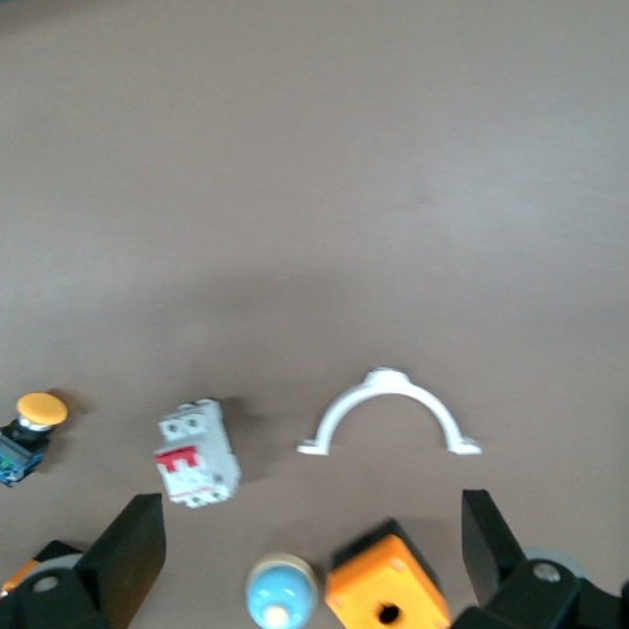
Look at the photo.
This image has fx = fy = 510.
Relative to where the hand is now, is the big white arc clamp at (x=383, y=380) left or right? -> Right
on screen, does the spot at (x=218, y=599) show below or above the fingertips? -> Below
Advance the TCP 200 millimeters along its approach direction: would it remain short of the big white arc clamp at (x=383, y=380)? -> Yes
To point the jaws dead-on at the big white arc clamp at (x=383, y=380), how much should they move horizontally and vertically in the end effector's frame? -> Right by 45 millimeters, then down by 27 millimeters
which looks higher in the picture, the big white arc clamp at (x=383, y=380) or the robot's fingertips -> The big white arc clamp at (x=383, y=380)
